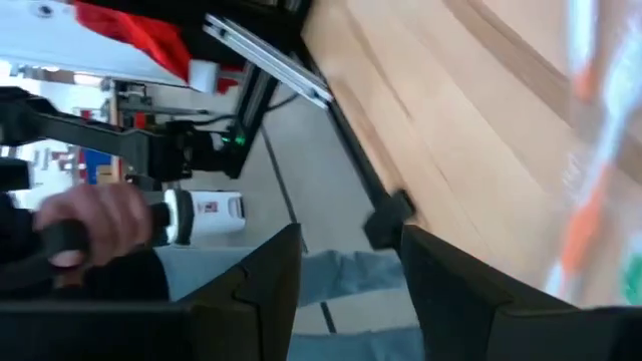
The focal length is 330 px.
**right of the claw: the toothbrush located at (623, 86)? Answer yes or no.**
Yes.

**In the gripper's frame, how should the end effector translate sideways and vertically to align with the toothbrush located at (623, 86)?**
It's 12.5 centimeters to the right and 4.5 centimeters up in the gripper's frame.

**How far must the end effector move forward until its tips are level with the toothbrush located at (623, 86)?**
5.6 centimeters ahead.

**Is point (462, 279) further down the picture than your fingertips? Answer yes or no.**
Yes.

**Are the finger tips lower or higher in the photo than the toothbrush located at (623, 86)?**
In the photo, the finger tips appear lower than the toothbrush located at (623, 86).

